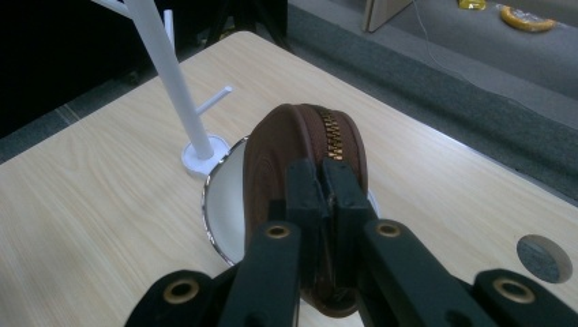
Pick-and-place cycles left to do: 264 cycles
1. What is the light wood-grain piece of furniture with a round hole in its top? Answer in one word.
Table
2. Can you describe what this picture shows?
Your dark gripper is holding a brown zippered pouch above a round white object with a shiny rim on a light wooden table, next to a white stand with pegs.
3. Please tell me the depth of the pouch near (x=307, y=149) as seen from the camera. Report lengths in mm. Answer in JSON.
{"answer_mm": 119}
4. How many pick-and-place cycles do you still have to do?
I still have 264 pick-and-place cycles left to do.
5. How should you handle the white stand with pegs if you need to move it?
Grip it by its upright post and keep it vertical so it doesn't tip over.
